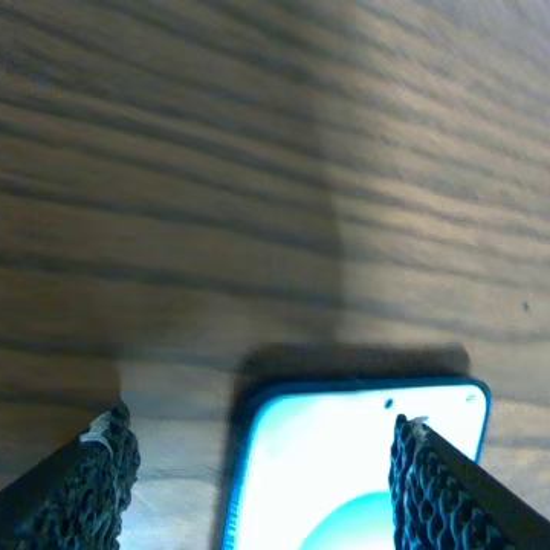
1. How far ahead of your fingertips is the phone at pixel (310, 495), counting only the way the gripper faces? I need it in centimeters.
roughly 0.9 centimeters
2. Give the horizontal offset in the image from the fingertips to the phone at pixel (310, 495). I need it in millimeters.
right 12 millimeters
